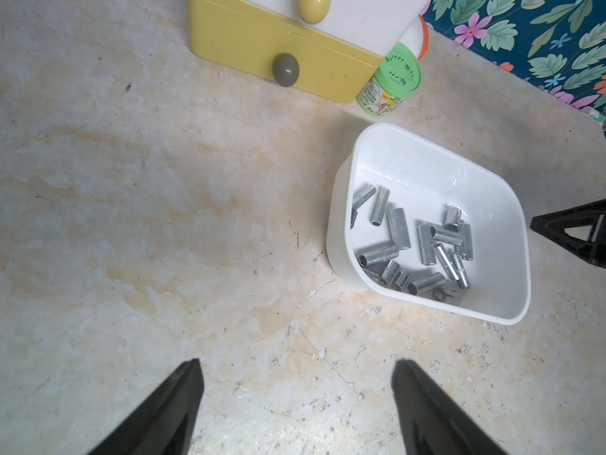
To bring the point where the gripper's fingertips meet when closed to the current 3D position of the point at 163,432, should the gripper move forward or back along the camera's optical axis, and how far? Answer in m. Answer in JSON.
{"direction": "back", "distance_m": 0.026}

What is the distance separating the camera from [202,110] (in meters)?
0.264

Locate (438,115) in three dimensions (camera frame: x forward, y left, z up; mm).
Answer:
(401, -214, 165)

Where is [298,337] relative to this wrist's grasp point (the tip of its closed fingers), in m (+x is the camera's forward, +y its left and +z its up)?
(0.154, 0.005, -0.050)

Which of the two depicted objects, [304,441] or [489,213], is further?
[489,213]

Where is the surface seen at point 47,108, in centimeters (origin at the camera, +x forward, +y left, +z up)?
(21.7, 21.6, 9.5)

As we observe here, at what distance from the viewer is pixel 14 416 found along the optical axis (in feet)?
0.563

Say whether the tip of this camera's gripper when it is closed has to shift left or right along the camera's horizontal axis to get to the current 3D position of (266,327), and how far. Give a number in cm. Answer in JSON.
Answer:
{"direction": "left", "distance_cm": 3.5}

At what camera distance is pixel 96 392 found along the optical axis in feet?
0.619

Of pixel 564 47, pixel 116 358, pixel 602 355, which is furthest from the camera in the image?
pixel 564 47

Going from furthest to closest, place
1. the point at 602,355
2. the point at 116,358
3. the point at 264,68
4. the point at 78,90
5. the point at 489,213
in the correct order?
the point at 602,355 > the point at 489,213 > the point at 264,68 > the point at 78,90 > the point at 116,358

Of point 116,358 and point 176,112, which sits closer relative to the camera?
point 116,358

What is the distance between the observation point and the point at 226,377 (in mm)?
220

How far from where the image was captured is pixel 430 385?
79mm

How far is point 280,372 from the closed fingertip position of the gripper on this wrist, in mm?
162

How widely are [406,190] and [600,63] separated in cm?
55.4

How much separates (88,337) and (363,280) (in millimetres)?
218

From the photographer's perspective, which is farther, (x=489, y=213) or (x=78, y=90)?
(x=489, y=213)

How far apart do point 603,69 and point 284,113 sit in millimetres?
696

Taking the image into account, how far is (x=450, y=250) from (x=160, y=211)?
35.3 cm

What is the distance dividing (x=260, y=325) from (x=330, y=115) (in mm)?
244

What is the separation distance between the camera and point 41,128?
0.696 feet

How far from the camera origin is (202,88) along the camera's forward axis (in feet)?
0.882

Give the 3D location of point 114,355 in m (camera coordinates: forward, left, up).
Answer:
(0.197, 0.145, -0.093)

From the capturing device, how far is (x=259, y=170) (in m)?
0.271

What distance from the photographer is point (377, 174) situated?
32.3cm

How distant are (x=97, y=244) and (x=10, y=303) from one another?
0.062m
